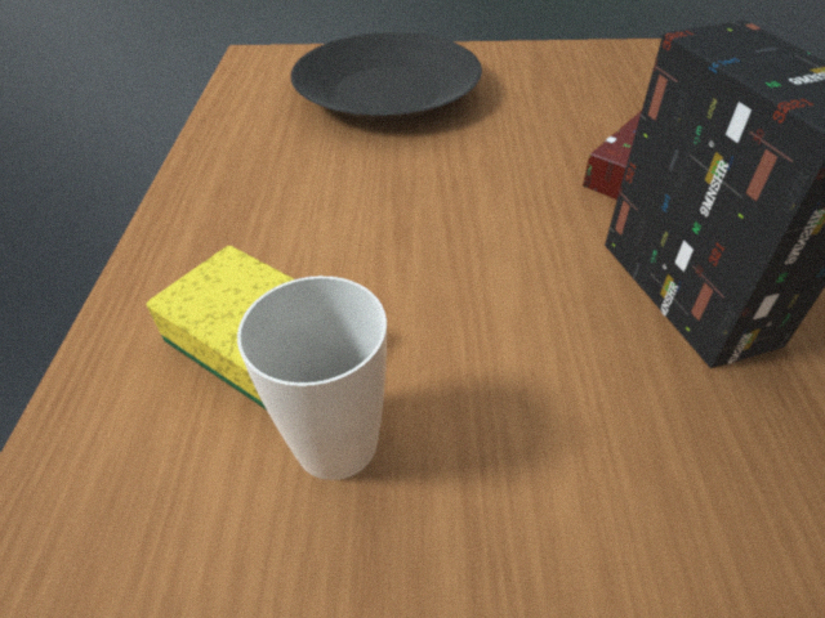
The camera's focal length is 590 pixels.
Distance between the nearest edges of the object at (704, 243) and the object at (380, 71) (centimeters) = 19 cm
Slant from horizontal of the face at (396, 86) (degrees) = 0 degrees
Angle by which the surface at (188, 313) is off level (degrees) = 0 degrees
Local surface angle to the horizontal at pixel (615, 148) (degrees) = 0 degrees
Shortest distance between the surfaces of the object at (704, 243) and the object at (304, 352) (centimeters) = 18 cm
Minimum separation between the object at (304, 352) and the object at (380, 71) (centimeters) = 27 cm
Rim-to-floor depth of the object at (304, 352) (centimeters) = 8 cm
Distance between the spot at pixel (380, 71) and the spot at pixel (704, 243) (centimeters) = 40 cm
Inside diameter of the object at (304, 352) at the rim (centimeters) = 6 cm
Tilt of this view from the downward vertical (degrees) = 44 degrees
